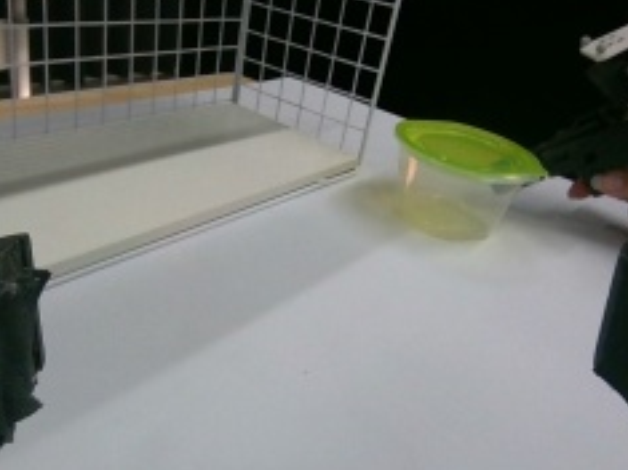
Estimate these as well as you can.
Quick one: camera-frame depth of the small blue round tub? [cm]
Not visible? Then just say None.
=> None
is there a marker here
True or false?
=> False
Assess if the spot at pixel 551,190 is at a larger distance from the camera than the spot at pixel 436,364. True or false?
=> True
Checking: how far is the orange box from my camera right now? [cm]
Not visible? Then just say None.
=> None
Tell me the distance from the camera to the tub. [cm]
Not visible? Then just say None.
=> Its depth is about 39.5cm.
